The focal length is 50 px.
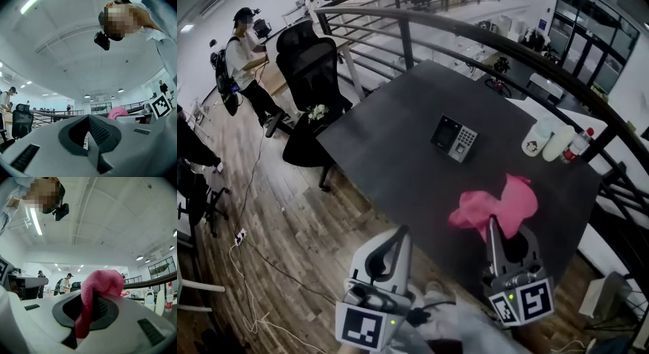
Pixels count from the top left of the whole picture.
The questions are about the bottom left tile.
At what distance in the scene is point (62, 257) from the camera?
258.5 cm

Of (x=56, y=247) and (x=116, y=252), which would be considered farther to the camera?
(x=116, y=252)

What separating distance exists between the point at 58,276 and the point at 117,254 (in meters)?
6.94

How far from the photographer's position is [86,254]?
3084 mm

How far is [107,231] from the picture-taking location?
8.227 feet

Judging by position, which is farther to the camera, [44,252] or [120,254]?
[120,254]

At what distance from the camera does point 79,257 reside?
290.8cm

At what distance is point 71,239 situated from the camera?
252.5 cm

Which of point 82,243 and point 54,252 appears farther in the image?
point 82,243

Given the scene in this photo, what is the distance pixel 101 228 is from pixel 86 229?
0.73 meters

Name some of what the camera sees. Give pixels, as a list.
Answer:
- cloth (88, 289)

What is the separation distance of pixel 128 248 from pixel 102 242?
306.4cm

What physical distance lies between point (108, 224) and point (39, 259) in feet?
12.67

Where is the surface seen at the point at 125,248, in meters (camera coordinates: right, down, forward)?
(3.130, -1.407, 3.797)

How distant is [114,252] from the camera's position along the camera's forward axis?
150.48 inches

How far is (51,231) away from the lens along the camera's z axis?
193.2cm

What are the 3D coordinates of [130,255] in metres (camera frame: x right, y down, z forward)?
(4.441, -1.046, 4.566)

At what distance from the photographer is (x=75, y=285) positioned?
137.0cm
